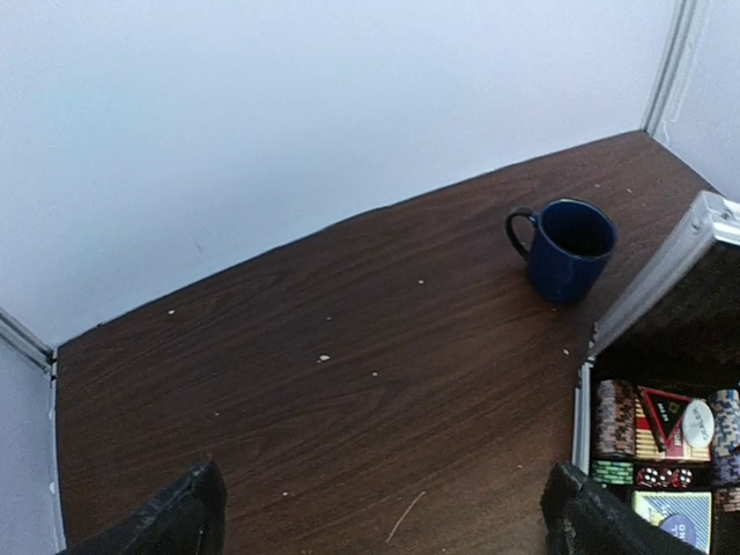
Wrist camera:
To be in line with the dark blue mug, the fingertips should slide 21.9 centimeters to the right.
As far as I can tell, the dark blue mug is 41.0 centimeters from the camera.
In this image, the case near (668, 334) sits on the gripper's right.
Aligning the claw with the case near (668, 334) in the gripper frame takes 25.1 centimeters to the right and 6.4 centimeters down.
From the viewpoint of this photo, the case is 27.7 centimeters away.
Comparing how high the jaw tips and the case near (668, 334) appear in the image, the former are lower.
